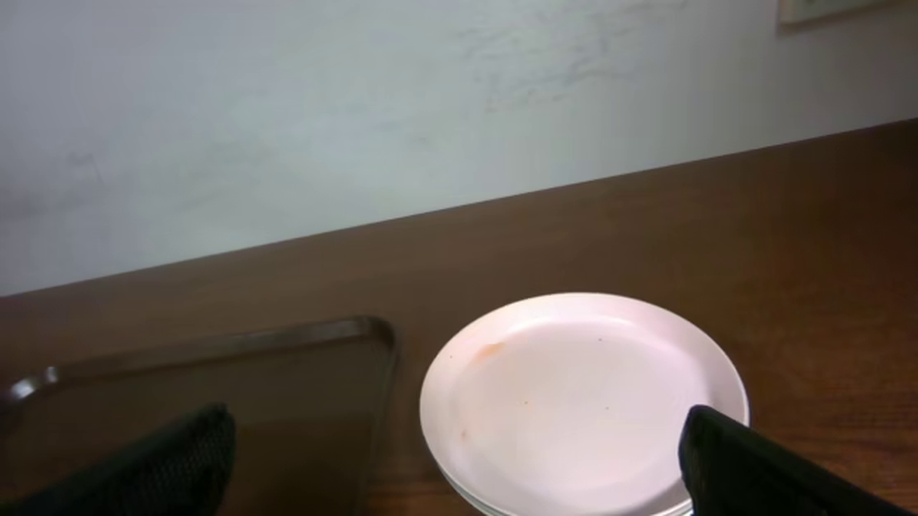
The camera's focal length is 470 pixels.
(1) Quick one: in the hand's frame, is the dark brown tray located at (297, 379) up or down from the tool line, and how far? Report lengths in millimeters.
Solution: 184 mm down
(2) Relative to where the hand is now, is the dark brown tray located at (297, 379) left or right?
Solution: left
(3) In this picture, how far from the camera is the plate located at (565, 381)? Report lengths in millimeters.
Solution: 317 mm
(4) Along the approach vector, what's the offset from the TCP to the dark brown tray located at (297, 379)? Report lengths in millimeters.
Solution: 238 mm
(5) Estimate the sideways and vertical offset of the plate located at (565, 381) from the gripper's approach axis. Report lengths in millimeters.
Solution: 74 mm right and 138 mm down
